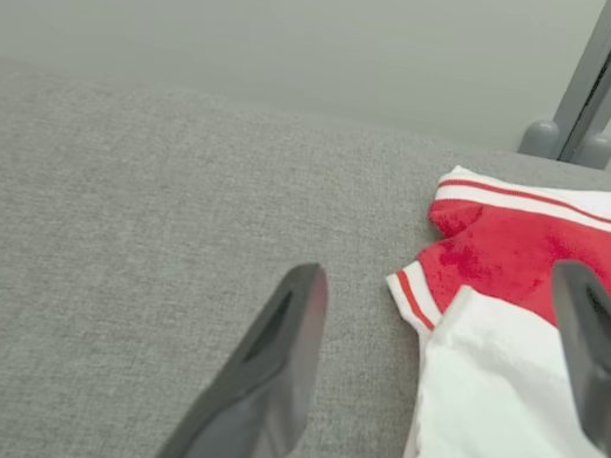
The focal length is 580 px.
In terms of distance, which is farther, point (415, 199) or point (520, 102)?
point (520, 102)

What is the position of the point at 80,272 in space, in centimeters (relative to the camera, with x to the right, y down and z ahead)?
(-7.3, 1.5, 21.5)

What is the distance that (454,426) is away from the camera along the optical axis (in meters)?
0.147

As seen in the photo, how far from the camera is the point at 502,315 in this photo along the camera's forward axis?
0.538 feet

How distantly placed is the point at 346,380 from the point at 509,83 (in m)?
0.523

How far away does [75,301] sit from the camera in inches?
8.05

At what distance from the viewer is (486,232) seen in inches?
8.76

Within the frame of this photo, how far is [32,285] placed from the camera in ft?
0.685

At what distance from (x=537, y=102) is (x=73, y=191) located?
53.0 cm

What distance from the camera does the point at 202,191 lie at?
259mm

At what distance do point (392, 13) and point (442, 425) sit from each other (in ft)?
1.712

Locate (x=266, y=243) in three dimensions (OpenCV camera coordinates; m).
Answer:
(-0.014, 0.006, 0.235)

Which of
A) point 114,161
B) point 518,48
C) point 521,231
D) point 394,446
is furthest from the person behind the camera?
point 518,48

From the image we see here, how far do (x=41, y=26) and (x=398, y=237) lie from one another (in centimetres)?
55.5

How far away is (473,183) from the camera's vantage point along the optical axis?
0.256 meters

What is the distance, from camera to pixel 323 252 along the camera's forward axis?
23.3 cm

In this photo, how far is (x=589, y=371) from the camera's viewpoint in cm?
7.5

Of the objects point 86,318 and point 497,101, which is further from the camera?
point 497,101

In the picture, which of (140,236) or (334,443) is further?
(140,236)

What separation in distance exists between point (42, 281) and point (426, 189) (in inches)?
6.41

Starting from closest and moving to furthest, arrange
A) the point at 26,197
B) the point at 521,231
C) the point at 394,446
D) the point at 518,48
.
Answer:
the point at 394,446, the point at 521,231, the point at 26,197, the point at 518,48

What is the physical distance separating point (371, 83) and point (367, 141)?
1.137 feet

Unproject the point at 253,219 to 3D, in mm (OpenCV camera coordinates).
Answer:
(-19, -4, 247)
